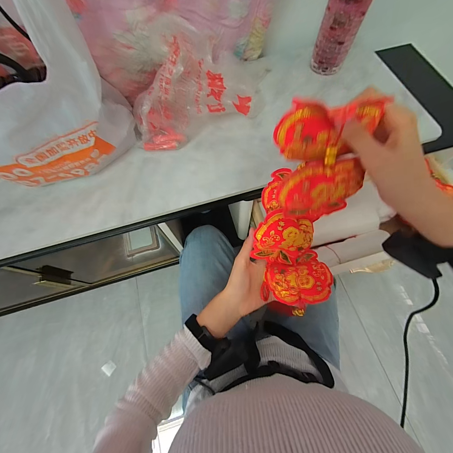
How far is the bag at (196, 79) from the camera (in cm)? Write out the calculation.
Edge pixels: (133, 107), (260, 107)
Actual size ≈ 22.6 cm
Size in the image = 260 − 133 = 127 px
Focal length ≈ 220 px
Depth = focal length × actual size ÷ size in the image = 220 × 22.6 ÷ 127 = 39.1 cm
